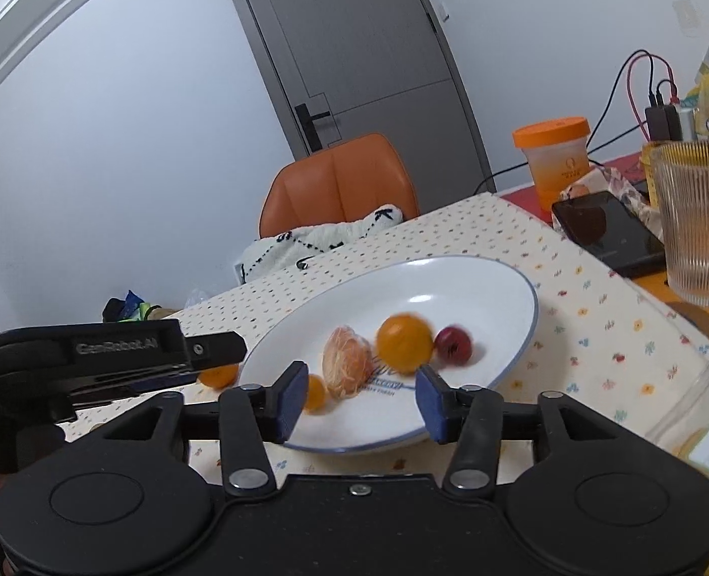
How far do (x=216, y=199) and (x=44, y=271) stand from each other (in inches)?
51.76

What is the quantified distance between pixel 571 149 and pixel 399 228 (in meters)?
0.291

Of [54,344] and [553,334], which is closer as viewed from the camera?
[54,344]

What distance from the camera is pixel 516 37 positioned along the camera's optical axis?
0.943 metres

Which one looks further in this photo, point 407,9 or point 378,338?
point 407,9

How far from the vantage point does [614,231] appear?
27.6 centimetres

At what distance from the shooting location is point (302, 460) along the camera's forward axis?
8.30 inches

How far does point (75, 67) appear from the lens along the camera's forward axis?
137.1 cm

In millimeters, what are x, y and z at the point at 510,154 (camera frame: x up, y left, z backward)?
(567, -662, -1439)

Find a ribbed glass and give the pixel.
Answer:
[702,229]

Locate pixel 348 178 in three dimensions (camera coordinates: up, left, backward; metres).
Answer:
(0.299, 0.016, -1.001)

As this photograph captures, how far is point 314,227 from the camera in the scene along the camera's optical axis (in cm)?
96.7

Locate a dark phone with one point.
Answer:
(606, 234)

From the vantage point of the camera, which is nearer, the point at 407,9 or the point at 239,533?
the point at 239,533

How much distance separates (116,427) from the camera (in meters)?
0.070

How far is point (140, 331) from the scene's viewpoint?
0.411 feet

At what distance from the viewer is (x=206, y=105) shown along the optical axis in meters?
1.559

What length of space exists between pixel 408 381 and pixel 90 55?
7.448 ft

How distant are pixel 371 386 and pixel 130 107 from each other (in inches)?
77.75
